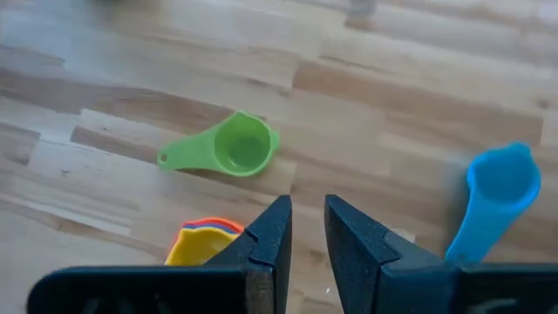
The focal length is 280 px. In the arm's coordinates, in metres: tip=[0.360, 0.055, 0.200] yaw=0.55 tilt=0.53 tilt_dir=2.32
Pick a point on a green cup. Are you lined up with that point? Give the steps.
Green cup: at (231, 149)
Where the gripper would land: (314, 204)
Error right in the image ≈ -0.095 m
Error up in the image ≈ 0.062 m
Image right, in the arm's axes = (cos(yaw), sin(yaw)) = (cos(0.55), sin(0.55)) = (0.853, 0.523)
Image up, in the arm's axes = (-sin(yaw), cos(yaw)) = (-0.523, 0.853)
Move = error right × image right + error up × image up = -0.095 × (0.853, 0.523) + 0.062 × (-0.523, 0.853) = (-0.113, 0.003) m
Target = tip + move = (0.360, 0.055) + (-0.113, 0.003) = (0.247, 0.058) m
Length of the move = √((-0.113)² + 0.003²) = 0.113 m
Lined up (within 0.02 m)? 0.113 ≥ 0.02, so no
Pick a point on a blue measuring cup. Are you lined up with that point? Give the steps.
Blue measuring cup: at (502, 171)
Where the gripper would land: (314, 204)
Error right in the image ≈ 0.193 m
Error up in the image ≈ 0.034 m
Image right, in the arm's axes = (cos(yaw), sin(yaw)) = (cos(0.55), sin(0.55)) = (0.853, 0.523)
Image up, in the arm's axes = (-sin(yaw), cos(yaw)) = (-0.523, 0.853)
Move = error right × image right + error up × image up = 0.193 × (0.853, 0.523) + 0.034 × (-0.523, 0.853) = (0.147, 0.130) m
Target = tip + move = (0.360, 0.055) + (0.147, 0.130) = (0.507, 0.185) m
Length of the move = √(0.147² + 0.130²) = 0.196 m
Lined up (within 0.02 m)? 0.196 ≥ 0.02, so no
